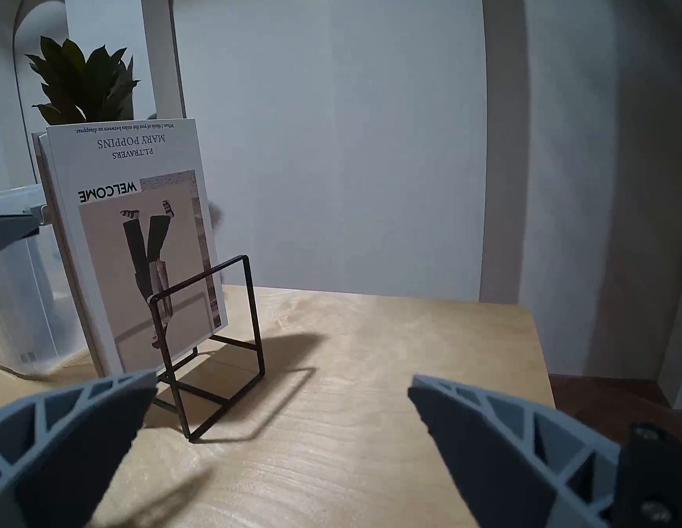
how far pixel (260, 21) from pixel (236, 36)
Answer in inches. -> ~4.8 inches
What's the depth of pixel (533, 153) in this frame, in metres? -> ~1.383 metres
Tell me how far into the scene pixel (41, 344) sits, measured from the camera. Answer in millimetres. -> ~400 millimetres
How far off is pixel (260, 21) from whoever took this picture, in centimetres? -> ~147.1 centimetres
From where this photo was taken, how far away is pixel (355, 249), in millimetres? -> ~1480 millimetres
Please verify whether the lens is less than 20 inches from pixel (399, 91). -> No
